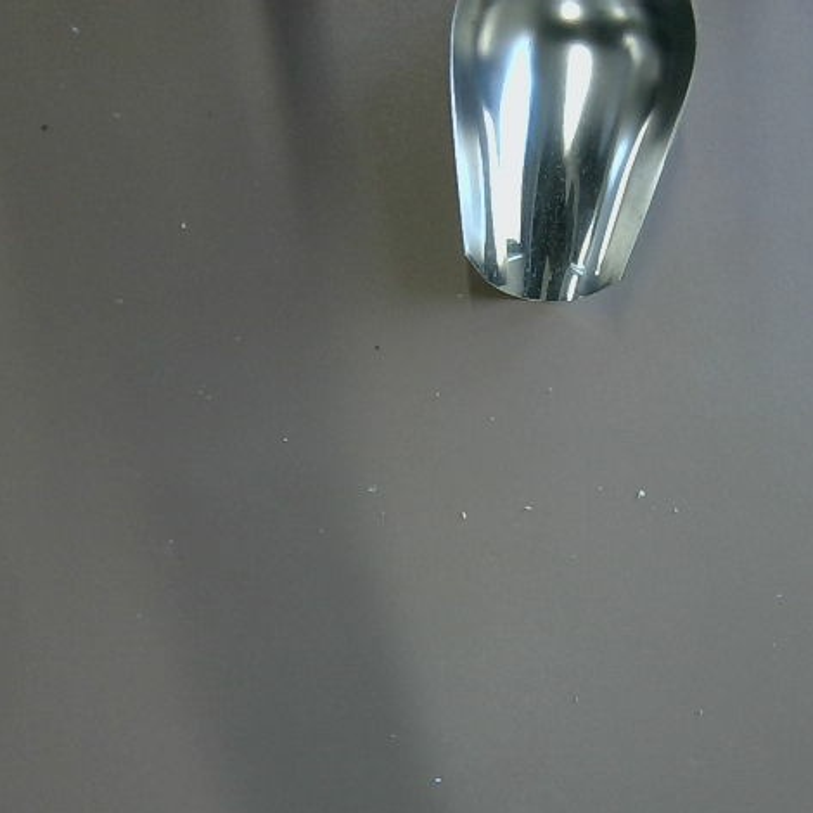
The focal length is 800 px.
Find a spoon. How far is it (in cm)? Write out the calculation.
Location: (568, 87)
Opposite edges: (455, 150), (668, 150)
Apparent size = 668 - 455 = 213 px
Real size ≈ 8.7 cm
Distance = focal length × real size / apparent size = 800 × 8.7 / 213 = 32.7 cm
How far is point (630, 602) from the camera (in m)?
0.36
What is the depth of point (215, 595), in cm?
35.2
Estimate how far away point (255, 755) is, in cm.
35.8
